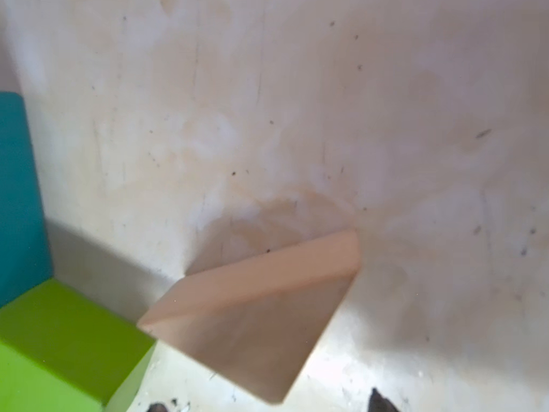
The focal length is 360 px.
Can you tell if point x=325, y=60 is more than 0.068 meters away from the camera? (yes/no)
Yes.
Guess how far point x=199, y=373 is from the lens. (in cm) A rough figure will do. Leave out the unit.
12
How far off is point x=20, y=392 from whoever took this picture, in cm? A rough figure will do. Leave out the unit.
10
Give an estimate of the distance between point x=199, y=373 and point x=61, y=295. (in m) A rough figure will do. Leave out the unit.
0.05
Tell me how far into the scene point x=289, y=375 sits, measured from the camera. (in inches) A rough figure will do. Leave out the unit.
3
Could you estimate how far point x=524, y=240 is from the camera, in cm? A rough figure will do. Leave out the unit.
10
